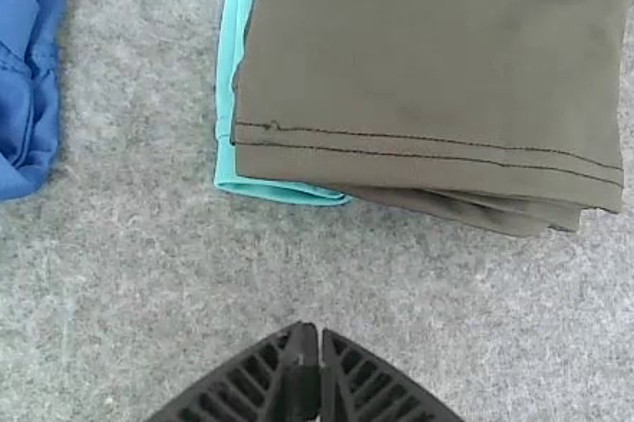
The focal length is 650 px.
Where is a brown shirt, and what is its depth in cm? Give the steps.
Position in the image: (438, 23)
Endpoints: (220, 37), (620, 68)
Span in the image = √((620 − 220)² + (68 − 37)²) = 401 px
Actual span ≈ 16.1 cm
Distance from the camera = focal length × actual span / span in the image = 650 × 16.1 / 401 = 26.1 cm
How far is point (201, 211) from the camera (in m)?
0.256
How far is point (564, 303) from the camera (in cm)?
29.3
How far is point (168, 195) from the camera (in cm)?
25.3
